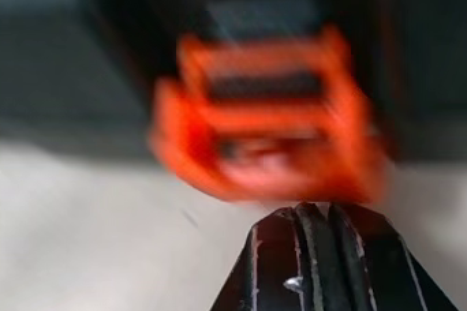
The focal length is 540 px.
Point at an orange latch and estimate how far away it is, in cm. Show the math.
Location: (265, 119)
Opposite edges: (267, 41), (267, 199)
Apparent size = 199 - 41 = 158 px
Actual size ~ 2.3 cm
Distance from the camera = focal length * actual size / apparent size = 540 * 2.3 / 158 = 7.9 cm
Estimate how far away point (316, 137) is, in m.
0.08
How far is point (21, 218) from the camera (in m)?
0.13
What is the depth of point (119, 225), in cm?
11.6
